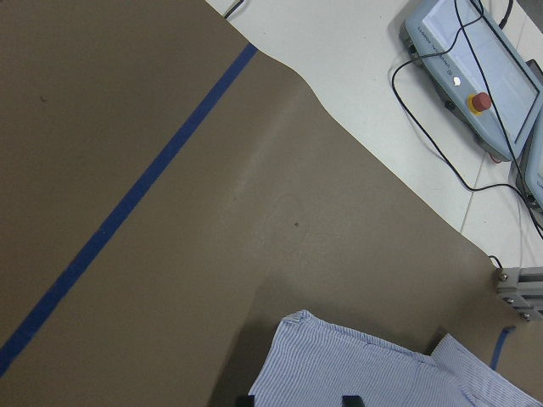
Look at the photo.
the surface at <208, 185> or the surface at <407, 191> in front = The surface at <208, 185>
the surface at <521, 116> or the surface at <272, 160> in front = The surface at <272, 160>
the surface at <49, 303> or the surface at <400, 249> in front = The surface at <49, 303>
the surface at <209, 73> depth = 13 inches
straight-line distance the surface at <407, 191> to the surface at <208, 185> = 9 inches
